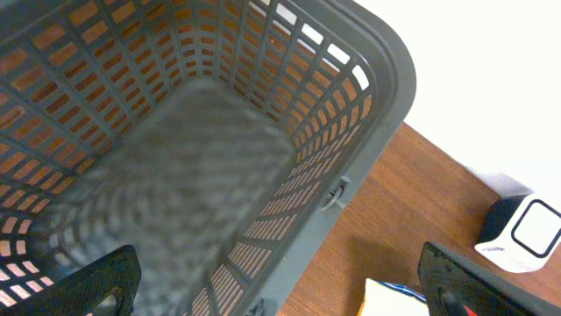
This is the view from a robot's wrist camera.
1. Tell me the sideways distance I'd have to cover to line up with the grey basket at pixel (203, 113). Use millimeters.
left by 130
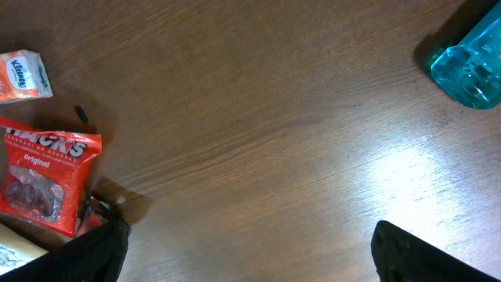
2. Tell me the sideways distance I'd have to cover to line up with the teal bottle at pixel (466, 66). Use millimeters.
right by 231
